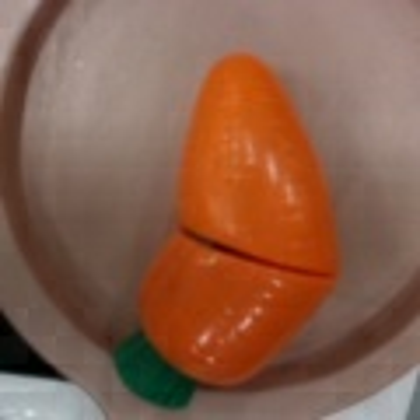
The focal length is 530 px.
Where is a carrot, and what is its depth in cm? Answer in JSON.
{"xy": [253, 253], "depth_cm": 11.4}
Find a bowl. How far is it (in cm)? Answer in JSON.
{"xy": [99, 103], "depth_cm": 13.4}
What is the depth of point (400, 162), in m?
0.139
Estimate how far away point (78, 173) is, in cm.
13.6
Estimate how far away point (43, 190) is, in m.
0.136
